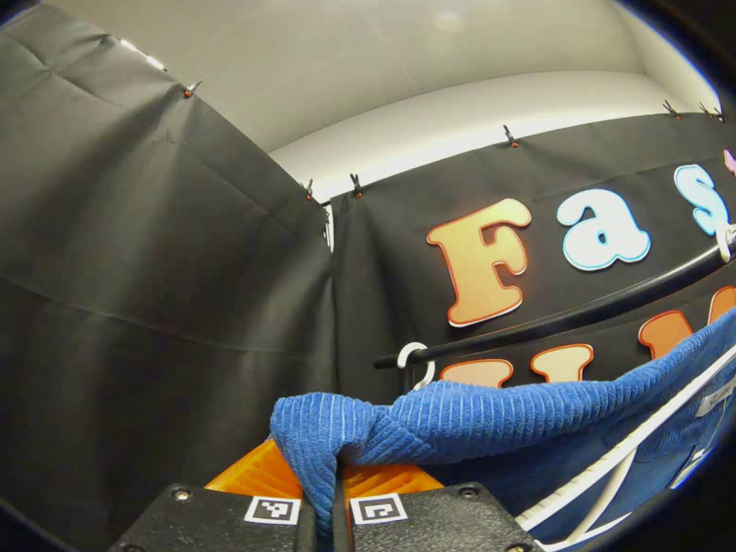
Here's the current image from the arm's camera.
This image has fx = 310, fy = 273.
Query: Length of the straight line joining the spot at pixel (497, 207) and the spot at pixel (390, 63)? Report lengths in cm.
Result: 158.5
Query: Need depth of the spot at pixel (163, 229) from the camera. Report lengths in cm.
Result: 41.7
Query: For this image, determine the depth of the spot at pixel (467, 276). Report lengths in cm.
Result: 68.8
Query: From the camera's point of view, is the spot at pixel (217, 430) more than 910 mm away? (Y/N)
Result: N
